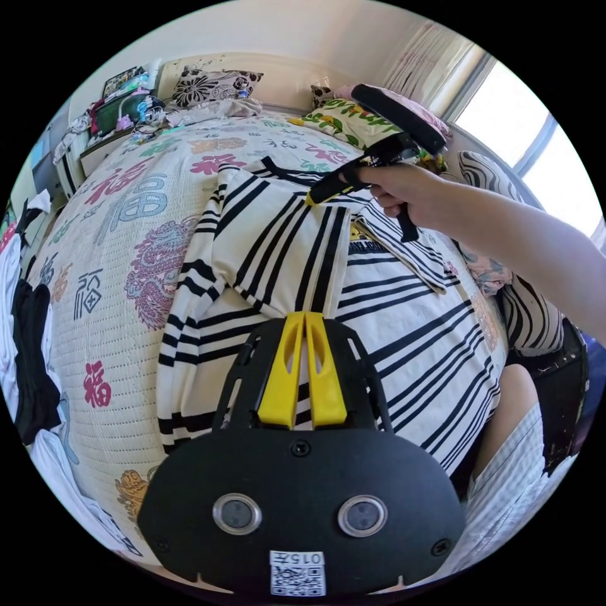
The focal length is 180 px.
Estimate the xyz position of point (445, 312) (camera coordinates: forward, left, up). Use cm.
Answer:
(28.5, -27.6, -0.5)

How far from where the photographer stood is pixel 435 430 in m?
0.173

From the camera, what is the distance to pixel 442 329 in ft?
0.850

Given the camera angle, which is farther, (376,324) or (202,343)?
(376,324)

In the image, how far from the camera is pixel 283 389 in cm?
7.2

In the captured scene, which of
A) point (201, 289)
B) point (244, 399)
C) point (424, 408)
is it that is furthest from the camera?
point (424, 408)

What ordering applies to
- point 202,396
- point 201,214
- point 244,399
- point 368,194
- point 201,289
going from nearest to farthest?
1. point 244,399
2. point 202,396
3. point 201,289
4. point 201,214
5. point 368,194

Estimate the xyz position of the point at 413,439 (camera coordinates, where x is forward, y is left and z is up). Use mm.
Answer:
(161, -136, -162)

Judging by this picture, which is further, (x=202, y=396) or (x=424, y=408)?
(x=424, y=408)

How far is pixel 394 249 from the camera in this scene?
0.295 metres

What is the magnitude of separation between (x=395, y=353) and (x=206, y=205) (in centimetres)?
34.4

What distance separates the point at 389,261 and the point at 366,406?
27.9 centimetres

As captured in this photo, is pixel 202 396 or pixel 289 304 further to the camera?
pixel 289 304

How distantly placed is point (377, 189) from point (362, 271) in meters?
0.116

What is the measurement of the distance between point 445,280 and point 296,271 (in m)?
0.366

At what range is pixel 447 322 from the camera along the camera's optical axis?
27.3cm

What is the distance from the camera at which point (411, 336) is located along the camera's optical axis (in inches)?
9.13

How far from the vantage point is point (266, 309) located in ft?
0.580

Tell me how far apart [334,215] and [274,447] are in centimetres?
29.2

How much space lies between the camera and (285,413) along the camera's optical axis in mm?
62

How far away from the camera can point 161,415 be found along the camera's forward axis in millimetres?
110

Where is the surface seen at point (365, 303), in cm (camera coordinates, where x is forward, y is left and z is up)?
(22.8, -8.0, 0.9)

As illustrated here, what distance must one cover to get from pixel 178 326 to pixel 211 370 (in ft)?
0.166
